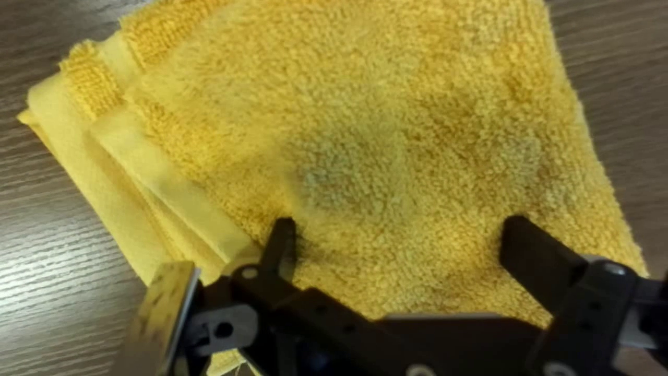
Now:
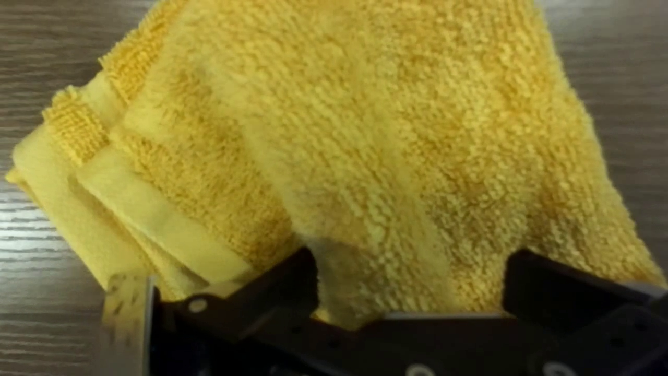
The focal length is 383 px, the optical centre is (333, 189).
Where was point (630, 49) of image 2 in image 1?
out of view
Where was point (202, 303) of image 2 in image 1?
on the gripper
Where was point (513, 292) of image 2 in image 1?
moved
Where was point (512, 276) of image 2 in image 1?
moved
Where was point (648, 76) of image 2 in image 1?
out of view
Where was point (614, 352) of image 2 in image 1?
on the gripper
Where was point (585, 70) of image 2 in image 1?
out of view
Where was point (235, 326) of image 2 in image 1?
on the gripper
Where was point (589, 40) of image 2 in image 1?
out of view
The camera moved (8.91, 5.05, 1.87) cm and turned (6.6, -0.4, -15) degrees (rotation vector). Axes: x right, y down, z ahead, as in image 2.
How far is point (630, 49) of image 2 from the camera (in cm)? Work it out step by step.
In image 1: out of view, so can't triangulate
Depth ≈ 13.6 cm
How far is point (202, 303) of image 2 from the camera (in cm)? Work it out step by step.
In image 1: it moves with the camera, so can't triangulate
Depth ≈ 10.0 cm
